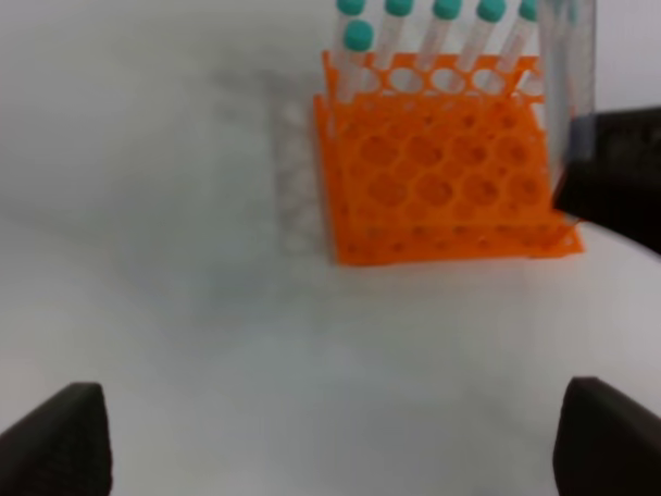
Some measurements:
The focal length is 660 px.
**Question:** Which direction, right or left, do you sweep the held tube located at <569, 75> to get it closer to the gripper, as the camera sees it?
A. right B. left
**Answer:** B. left

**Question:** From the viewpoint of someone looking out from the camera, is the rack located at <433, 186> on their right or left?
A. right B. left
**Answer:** A. right

